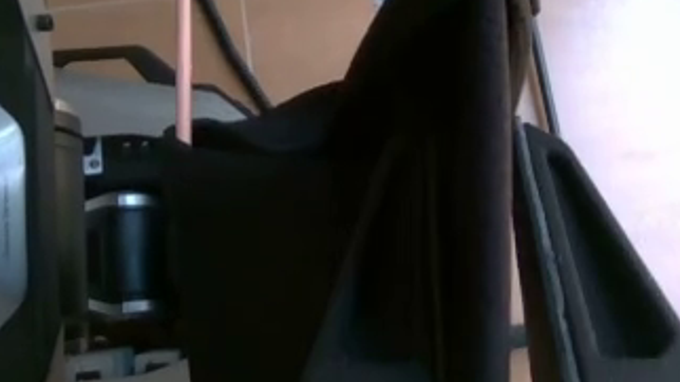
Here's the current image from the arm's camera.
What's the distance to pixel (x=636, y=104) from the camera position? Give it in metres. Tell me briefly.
Depth: 1.160 m.
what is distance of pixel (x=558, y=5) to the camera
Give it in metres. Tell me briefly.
The depth is 1.189 m.
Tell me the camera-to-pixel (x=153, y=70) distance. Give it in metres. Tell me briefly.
I'd estimate 1.014 m.
